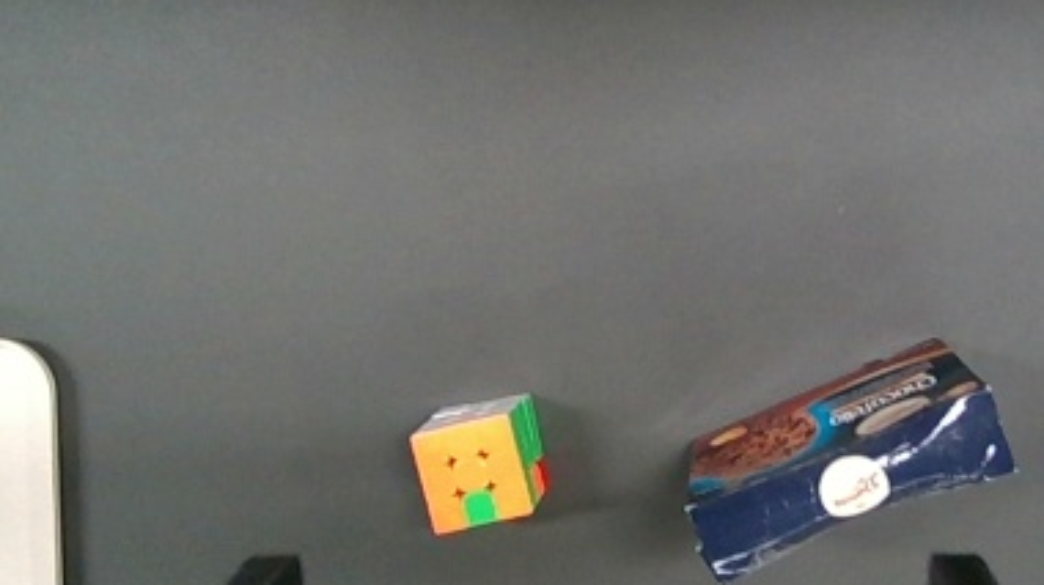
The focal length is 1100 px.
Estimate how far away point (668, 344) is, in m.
0.636
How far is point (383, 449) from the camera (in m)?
0.641
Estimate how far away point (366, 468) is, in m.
0.642
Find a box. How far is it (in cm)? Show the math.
Location: (908, 427)
Edges: (691, 514), (993, 397)
Size in pixels = √((993 − 691)² + (514 − 397)²) = 324 px
True size ≈ 15.6 cm
Distance from the camera = focal length × true size / size in pixels = 1100 × 15.6 / 324 = 53.0 cm
